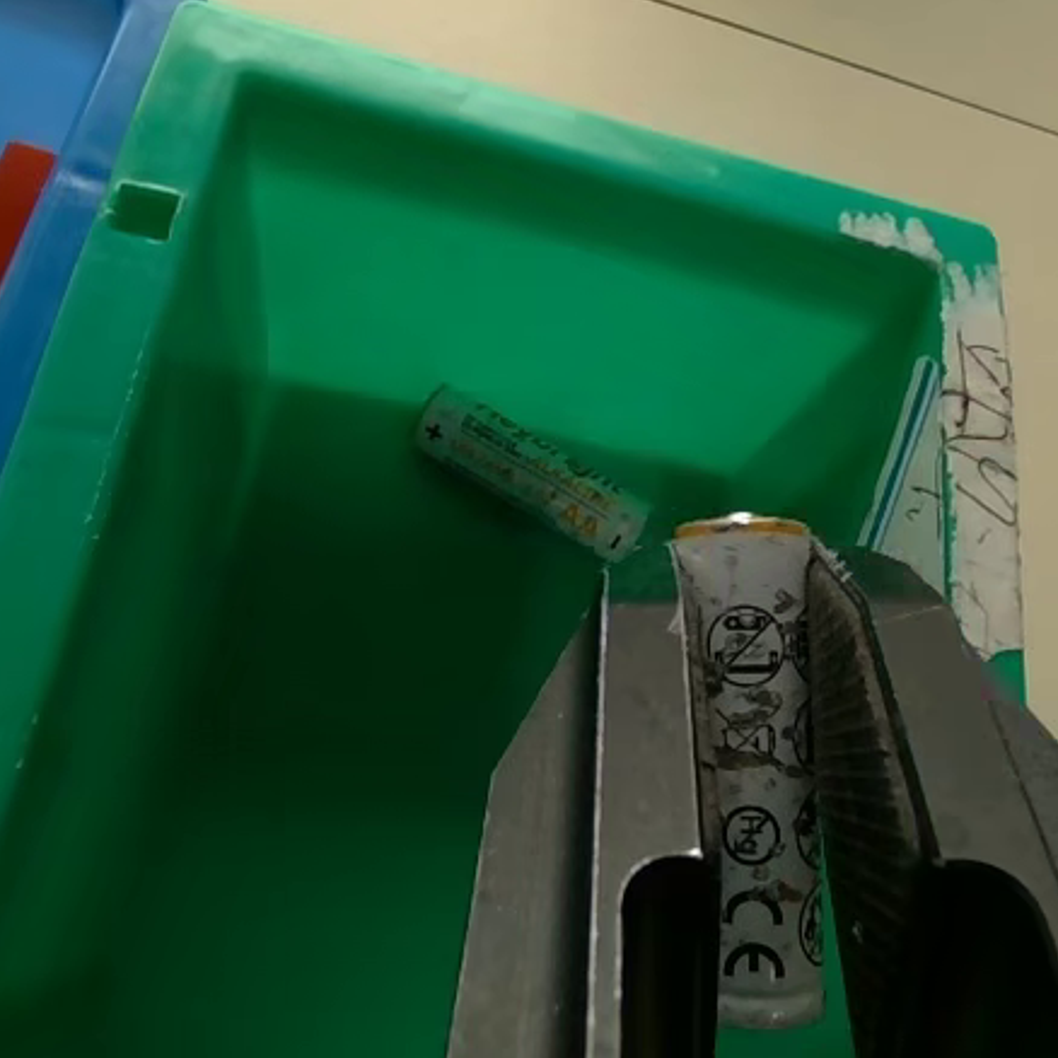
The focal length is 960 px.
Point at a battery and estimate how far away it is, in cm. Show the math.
Position in the image: (750, 771)
Edges: (742, 516), (796, 1023)
Size in pixels = √((796 − 742)² + (1023 − 516)²) = 510 px
Physical size ≈ 4.6 cm
Distance = focal length × physical size / size in pixels = 960 × 4.6 / 510 = 8.7 cm
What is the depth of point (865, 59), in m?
0.303
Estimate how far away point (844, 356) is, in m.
0.163
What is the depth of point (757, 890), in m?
0.083
